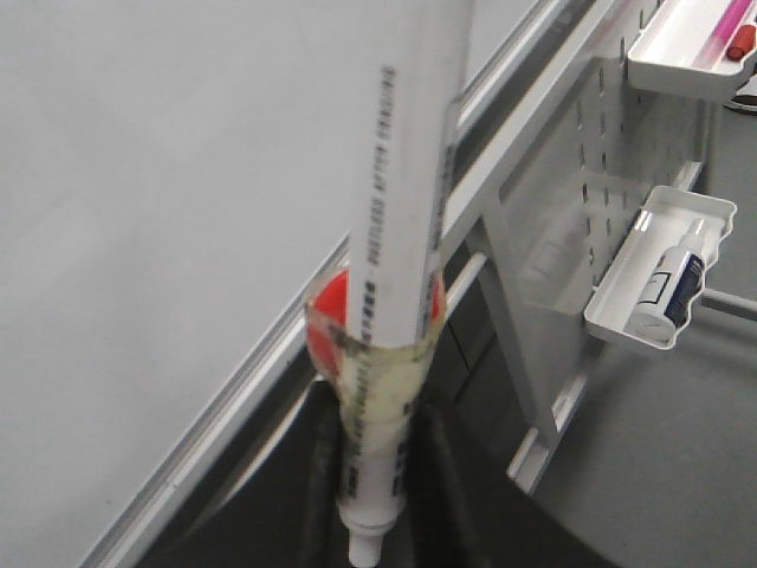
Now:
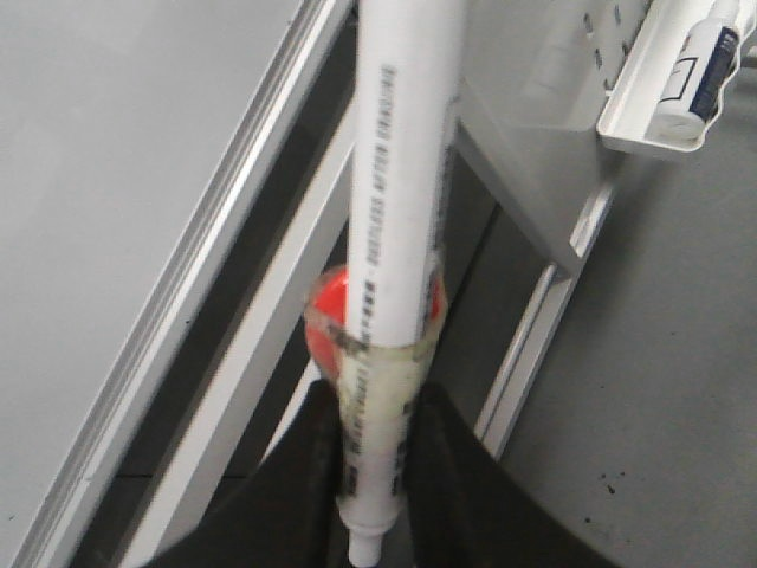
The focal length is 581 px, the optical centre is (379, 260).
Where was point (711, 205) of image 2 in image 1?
[663, 419]
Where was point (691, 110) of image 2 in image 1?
[665, 314]
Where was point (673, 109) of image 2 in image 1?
[650, 310]
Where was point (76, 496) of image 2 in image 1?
[163, 497]
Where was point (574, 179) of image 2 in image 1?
[561, 354]
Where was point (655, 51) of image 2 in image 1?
[635, 263]
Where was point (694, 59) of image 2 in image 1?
[668, 274]
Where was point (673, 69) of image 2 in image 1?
[650, 279]
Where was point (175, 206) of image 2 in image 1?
[305, 265]
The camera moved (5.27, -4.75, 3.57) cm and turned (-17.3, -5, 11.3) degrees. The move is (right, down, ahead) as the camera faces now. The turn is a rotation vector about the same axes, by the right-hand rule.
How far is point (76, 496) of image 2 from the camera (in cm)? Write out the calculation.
Same point in image 1: (163, 497)
Lens distortion: small
Without the rotation = (163, 497) rotated by (17.3, 5, -11.3) degrees = (262, 336)
Disparity in x = 262 - 76 = 186 px
Pixels from centre = 262 - 379 = -117 px
Depth = (focal length * move right - pixels from centre * move ahead) / disparity = (581 * 5.27 - (-117) * 3.57) / 186 = (3061.87 - (-417.69)) / 186 = 3479.56 / 186 = 18.7 cm
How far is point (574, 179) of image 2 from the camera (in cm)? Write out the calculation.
Same point in image 1: (561, 354)
Lens distortion: small
Without the rotation = (561, 354) rotated by (17.3, 5, -11.3) degrees = (618, 134)
Disparity in y = 134 - 179 = -45 px
Pixels from centre = 134 - 260 = -126 px
Depth = (focal length * move down - pixels from centre * move ahead) / disparity = (581 * (-4.75) - (-126) * 3.57) / (-45) = (-2759.75 - (-449.82)) / (-45) = -2309.93 / (-45) = 51.3 cm
